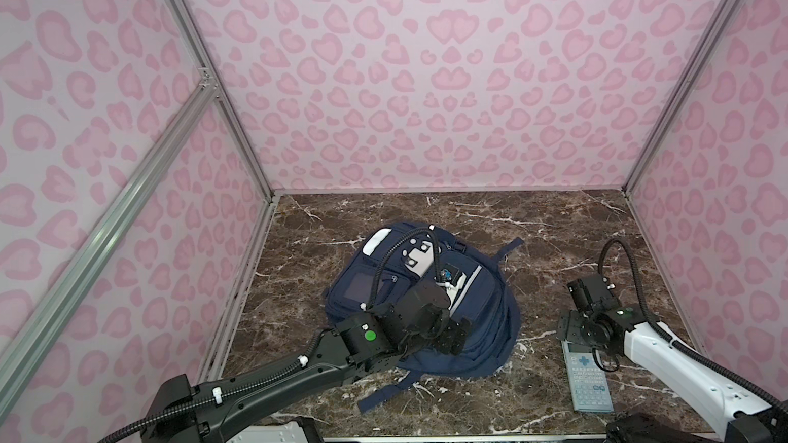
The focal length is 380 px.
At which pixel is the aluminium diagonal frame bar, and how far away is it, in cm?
(133, 179), 71.0 cm
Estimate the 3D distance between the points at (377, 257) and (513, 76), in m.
0.585
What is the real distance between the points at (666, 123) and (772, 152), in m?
0.313
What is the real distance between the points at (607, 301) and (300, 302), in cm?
72.0
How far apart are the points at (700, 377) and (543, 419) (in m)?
0.399
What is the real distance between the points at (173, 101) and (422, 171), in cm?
67.0
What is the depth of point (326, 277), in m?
1.027
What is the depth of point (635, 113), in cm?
106.3
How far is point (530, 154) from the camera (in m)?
1.175
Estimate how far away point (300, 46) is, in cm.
91.8
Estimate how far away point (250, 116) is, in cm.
106.3
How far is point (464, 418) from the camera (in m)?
0.804
